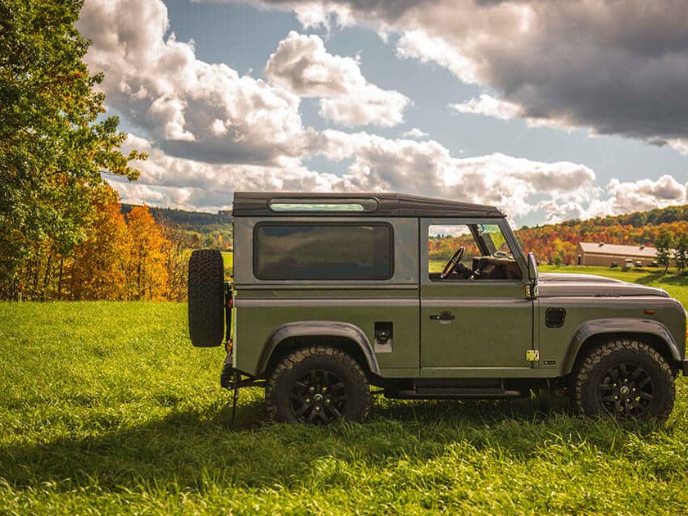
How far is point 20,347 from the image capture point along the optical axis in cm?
1211

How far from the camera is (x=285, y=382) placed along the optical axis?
20.8 feet

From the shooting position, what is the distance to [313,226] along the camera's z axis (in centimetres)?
648

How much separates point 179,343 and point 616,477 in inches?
391

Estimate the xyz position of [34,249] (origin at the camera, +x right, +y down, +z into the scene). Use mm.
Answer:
(-12703, -343, 25704)

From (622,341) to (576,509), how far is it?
2.67m

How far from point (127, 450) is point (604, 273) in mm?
74302

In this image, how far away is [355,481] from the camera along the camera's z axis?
4.87 meters

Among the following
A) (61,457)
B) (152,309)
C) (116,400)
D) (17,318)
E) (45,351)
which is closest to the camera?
(61,457)

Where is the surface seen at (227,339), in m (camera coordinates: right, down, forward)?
(-1.32, 0.93, 6.87)

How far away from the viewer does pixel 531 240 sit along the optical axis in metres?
7.93

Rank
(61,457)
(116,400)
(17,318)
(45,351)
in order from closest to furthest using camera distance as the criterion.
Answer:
(61,457)
(116,400)
(45,351)
(17,318)

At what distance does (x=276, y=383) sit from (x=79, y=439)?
6.93 feet

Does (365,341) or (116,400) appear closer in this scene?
(365,341)

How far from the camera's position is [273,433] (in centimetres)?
605

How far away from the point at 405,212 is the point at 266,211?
1503mm

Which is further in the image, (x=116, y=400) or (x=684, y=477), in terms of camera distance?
(x=116, y=400)

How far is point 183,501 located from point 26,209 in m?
19.0

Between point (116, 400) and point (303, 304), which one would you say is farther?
point (116, 400)

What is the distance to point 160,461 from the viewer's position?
18.1 feet

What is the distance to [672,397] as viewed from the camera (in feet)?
20.5

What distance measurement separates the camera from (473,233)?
22.1 ft

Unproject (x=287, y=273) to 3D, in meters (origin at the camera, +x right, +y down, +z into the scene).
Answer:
(-0.60, 0.17, 6.46)
